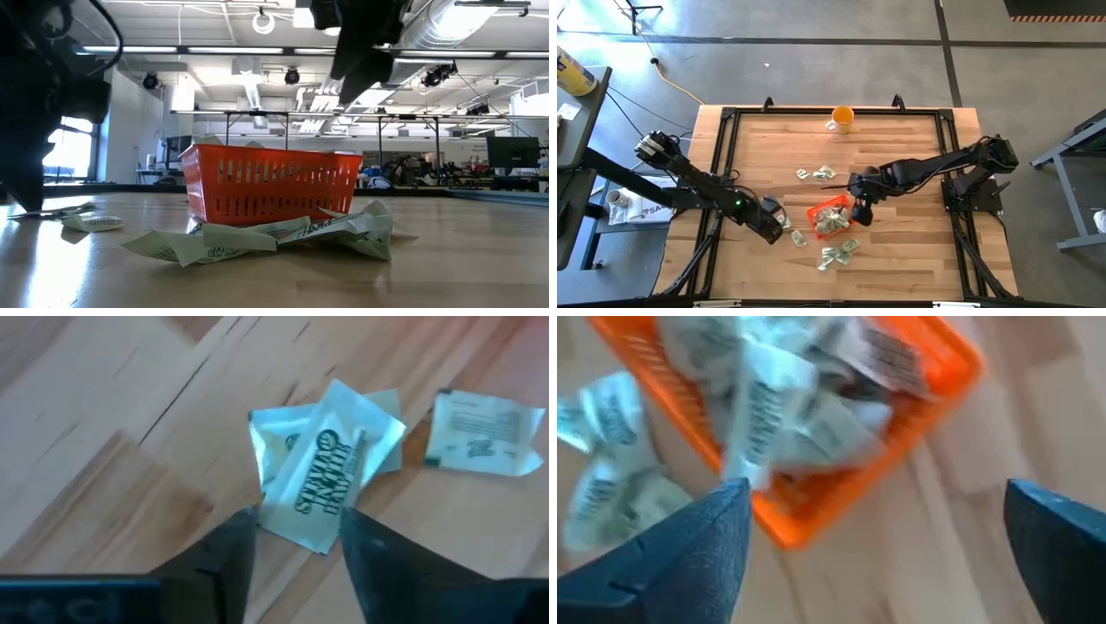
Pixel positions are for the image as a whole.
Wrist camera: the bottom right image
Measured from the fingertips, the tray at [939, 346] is 4 in away.
